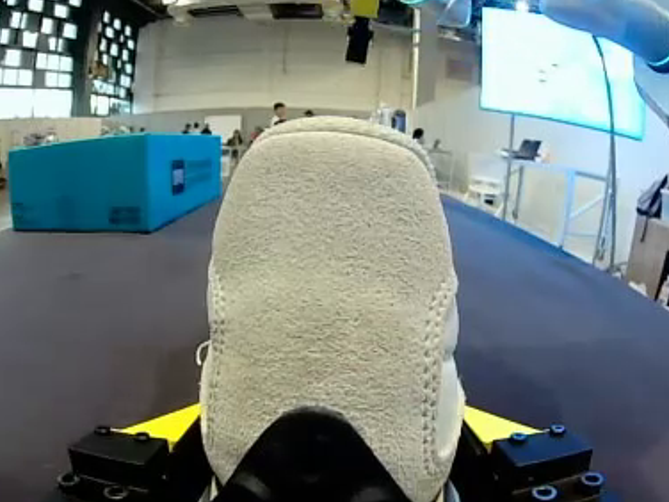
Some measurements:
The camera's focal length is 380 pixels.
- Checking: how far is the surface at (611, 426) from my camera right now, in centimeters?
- around 15.0 centimeters
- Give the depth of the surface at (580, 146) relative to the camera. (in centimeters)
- around 309.4 centimeters
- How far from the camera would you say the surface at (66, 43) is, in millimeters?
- around 4723 millimeters
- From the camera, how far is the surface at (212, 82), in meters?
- around 6.553 meters
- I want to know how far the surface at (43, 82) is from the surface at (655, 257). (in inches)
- around 329.1 inches
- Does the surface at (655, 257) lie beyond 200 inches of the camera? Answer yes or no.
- no
